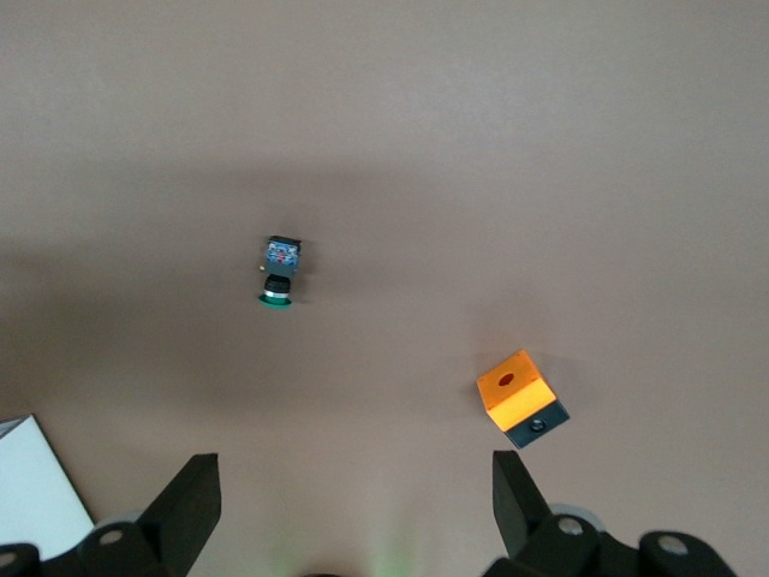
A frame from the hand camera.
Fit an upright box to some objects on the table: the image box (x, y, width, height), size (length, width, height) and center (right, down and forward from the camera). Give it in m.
- small blue electronic component: [258, 236, 44, 73]; [0.081, 0.038, 0.029]; [-0.119, -0.021, 0.537] m

